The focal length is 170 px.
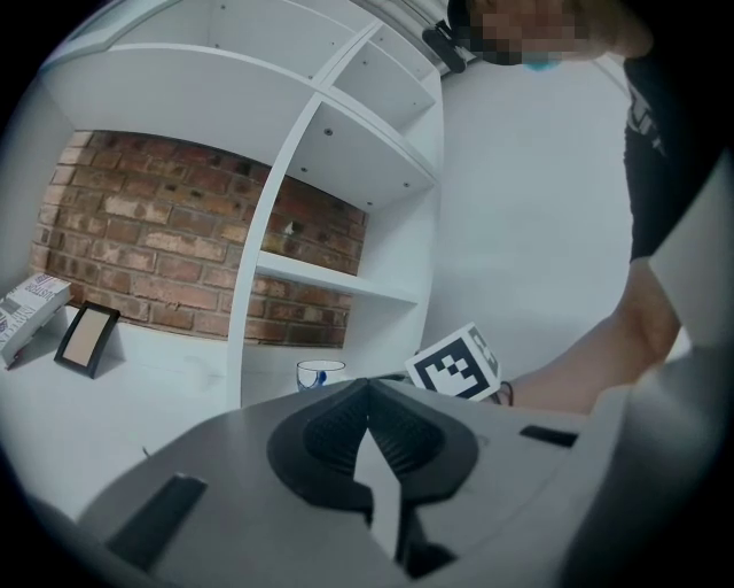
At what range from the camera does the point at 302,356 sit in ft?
1.37

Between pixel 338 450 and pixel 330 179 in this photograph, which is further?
pixel 330 179

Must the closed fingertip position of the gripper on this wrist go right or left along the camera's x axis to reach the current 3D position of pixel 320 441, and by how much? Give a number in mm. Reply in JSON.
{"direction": "left", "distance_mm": 26}

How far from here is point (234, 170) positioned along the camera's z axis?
1.095ft

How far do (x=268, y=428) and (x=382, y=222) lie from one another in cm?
46.1

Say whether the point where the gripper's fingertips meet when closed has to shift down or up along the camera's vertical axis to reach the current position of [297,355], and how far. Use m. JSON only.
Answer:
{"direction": "down", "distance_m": 0.104}

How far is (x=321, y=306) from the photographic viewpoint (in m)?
0.53

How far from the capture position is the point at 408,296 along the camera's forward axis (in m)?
0.29

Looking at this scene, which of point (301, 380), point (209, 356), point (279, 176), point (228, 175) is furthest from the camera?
point (228, 175)

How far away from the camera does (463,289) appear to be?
1.918 ft

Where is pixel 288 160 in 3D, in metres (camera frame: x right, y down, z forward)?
(-0.087, -0.148, 0.154)

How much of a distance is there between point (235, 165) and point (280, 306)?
0.41 meters

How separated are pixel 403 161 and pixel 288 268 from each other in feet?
0.91

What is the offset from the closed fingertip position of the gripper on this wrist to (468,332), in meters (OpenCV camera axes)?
(0.085, -0.018, 0.033)

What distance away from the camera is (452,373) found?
13.6 cm

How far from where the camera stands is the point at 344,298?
57.0 cm

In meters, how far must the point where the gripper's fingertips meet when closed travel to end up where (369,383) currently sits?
0.01

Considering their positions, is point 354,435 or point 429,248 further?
point 429,248

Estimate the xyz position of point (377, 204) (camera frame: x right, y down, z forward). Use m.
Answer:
(0.030, -0.240, 0.437)

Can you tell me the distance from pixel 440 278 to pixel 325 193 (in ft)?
1.73

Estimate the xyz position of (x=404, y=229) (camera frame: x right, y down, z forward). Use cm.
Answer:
(8.3, -14.4, 36.8)

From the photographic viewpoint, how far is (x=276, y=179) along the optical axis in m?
0.15

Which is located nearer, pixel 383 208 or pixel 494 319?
pixel 383 208

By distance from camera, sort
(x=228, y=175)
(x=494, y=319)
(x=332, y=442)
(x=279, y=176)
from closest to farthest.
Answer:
(x=332, y=442)
(x=279, y=176)
(x=228, y=175)
(x=494, y=319)

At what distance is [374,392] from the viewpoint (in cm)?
9.4

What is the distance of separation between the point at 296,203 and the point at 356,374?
49.6 cm

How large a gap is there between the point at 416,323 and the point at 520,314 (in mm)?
402
